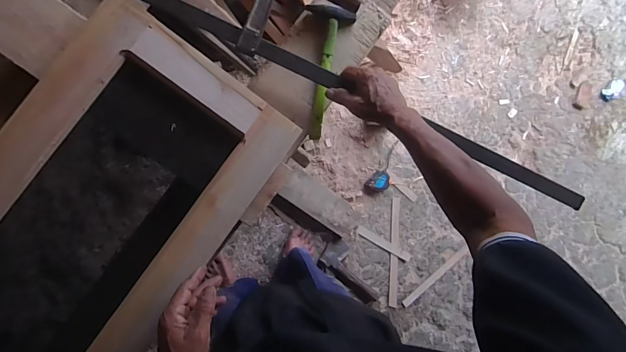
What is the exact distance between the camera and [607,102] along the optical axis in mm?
1485

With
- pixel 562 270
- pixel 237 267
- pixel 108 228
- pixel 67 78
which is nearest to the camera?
pixel 562 270

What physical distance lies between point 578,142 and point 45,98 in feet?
5.727

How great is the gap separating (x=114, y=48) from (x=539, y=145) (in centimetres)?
152.4

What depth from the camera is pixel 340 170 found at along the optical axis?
4.531 feet

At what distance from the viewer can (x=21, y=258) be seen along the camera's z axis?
1.054m

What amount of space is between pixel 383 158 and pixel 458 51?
51.1 cm

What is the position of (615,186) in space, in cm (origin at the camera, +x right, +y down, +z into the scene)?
(123.8, 4.2, 151.0)

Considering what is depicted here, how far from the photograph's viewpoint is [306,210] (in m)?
1.309

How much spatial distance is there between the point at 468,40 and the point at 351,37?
961 mm

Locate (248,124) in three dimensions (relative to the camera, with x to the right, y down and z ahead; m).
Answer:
(-0.101, -0.080, 0.575)

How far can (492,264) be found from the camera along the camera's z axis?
37.0cm

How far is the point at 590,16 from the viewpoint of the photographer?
1468mm

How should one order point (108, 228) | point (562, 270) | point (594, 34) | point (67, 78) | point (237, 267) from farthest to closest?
point (594, 34)
point (237, 267)
point (108, 228)
point (67, 78)
point (562, 270)

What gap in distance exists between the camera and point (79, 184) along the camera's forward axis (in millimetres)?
1116

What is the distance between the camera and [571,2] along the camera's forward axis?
146.0cm

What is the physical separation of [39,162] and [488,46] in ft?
4.905

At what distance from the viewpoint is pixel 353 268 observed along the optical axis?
1.379 m

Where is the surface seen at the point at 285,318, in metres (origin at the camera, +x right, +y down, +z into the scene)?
(-0.037, 0.195, 0.505)

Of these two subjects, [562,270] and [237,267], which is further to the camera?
[237,267]

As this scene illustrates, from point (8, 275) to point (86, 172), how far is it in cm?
35.3

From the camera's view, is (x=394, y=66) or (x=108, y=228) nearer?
(x=108, y=228)

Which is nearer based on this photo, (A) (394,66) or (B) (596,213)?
(A) (394,66)
